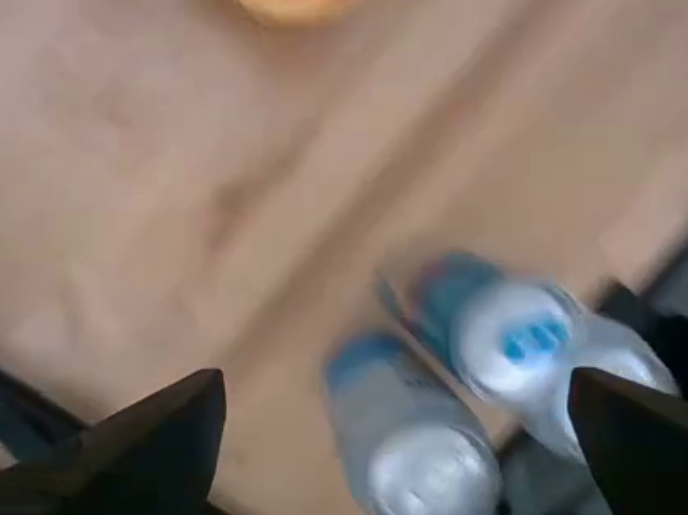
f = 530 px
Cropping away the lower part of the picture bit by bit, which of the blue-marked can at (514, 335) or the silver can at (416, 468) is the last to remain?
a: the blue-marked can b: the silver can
a
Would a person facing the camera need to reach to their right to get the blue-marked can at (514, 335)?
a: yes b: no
b
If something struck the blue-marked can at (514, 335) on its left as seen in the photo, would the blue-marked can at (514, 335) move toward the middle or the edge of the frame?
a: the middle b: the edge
b
